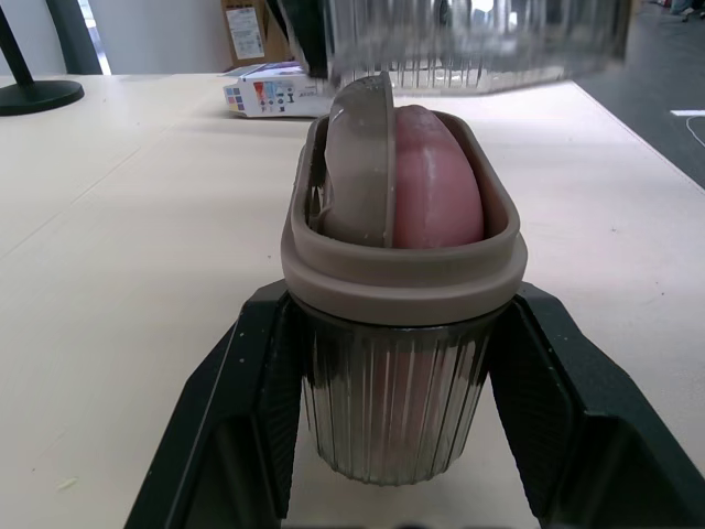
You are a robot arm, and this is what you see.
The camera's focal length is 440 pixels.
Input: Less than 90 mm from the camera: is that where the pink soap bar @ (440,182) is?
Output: yes
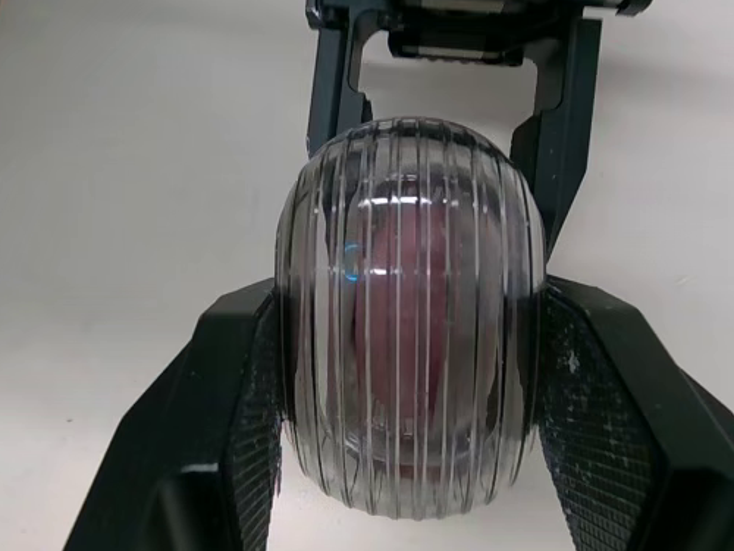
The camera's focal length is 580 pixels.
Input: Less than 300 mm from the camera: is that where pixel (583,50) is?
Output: yes
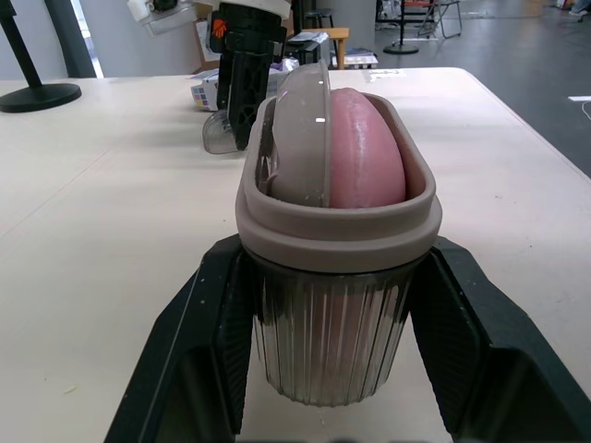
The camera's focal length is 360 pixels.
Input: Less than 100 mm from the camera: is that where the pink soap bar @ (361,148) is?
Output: yes
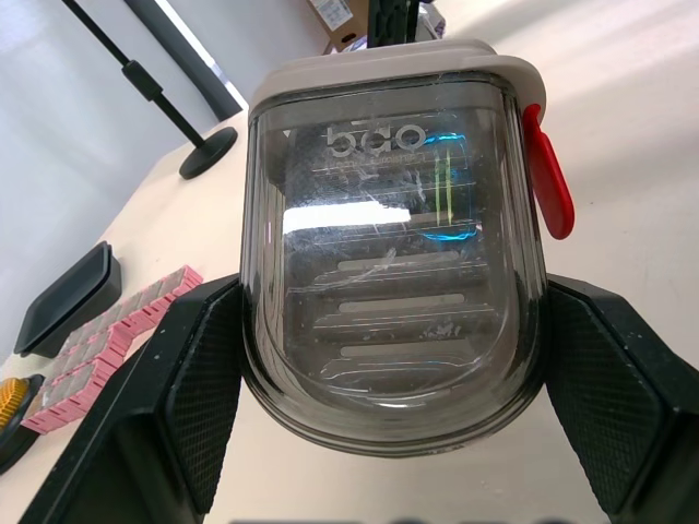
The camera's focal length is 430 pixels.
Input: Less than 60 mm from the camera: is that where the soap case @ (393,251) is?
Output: no
